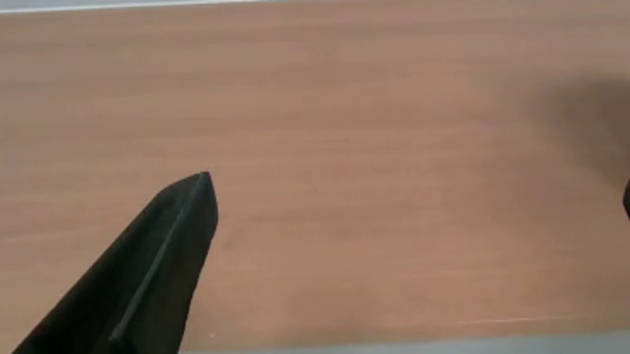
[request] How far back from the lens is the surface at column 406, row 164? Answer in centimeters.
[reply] ~47.9 cm.
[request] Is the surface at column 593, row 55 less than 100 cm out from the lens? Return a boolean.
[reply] True
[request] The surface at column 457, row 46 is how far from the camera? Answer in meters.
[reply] ~0.649 m.
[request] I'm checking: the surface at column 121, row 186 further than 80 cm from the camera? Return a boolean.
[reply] False
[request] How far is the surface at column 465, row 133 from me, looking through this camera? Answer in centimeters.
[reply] ~50.8 cm.
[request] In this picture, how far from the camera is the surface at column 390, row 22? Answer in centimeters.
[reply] ~71.9 cm.
